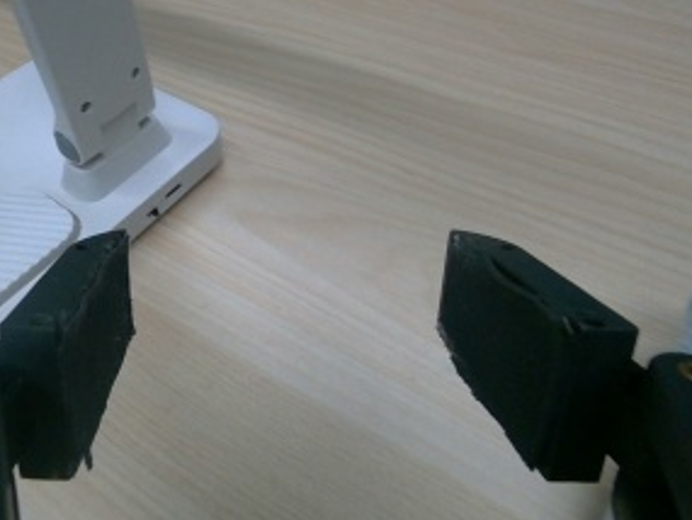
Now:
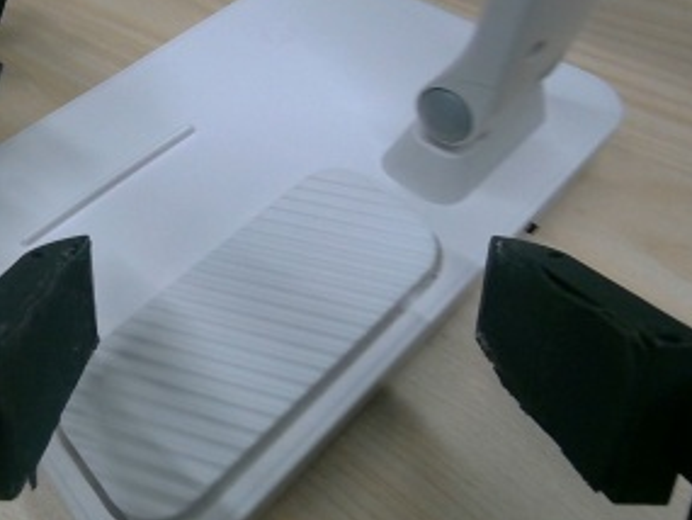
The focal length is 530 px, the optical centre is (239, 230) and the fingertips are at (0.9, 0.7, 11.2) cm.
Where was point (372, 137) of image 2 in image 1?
[60, 165]
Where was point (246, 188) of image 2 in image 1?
out of view
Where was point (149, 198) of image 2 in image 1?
out of view
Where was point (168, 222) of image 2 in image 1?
out of view
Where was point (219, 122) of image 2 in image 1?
out of view
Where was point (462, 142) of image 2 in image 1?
[81, 163]
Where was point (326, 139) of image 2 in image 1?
[29, 170]
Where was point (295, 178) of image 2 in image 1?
out of view
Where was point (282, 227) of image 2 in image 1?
out of view
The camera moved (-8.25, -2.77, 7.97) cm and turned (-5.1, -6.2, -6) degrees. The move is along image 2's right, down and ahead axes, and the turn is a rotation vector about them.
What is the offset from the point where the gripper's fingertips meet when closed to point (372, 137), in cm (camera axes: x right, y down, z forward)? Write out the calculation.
In image 1: (60, 165)
Lens distortion: small
Without the rotation = (60, 165) rotated by (5.1, 6.2, 6) degrees = (129, 104)
Parallax in x = 129 - 372 = -243 px
Pixels from centre = 129 - 239 = -110 px
Depth = (focal length * move right - pixels from centre * move ahead) / parallax = (530 * (-8.25) - (-110) * 7.97) / (-243) = (-4372.5 - (-876.7)) / (-243) = -3495.8 / (-243) = 14.4 cm
Right of the camera = (x - centre x) * depth / focal length = (372 - 239) * 14.4 / 530 = 3.6 cm
Down from the camera = (y - centre y) * depth / focal length = (137 - 230) * 14.4 / 530 = -2.5 cm
From the fingertips = (right, down, depth) - fingertips = (3.6, -2.5, 14.4) - (0.9, 0.7, 11.2) = (2.7, -3.2, 3.2) cm
If I closed now, would that point be between the fingertips? no
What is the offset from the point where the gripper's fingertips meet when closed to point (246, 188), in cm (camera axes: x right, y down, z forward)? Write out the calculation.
In image 1: out of view, so can't triangulate
Depth ≈ 13.8 cm
Right of the camera = (x - centre x) * depth / focal length = (246 - 239) * 13.8 / 530 = 0.2 cm
Down from the camera = (y - centre y) * depth / focal length = (188 - 230) * 13.8 / 530 = -1.1 cm
From the fingertips = (right, down, depth) - fingertips = (0.2, -1.1, 13.8) - (0.9, 0.7, 11.2) = (-0.7, -1.8, 2.6) cm
If I closed now, would that point be between the fingertips? no
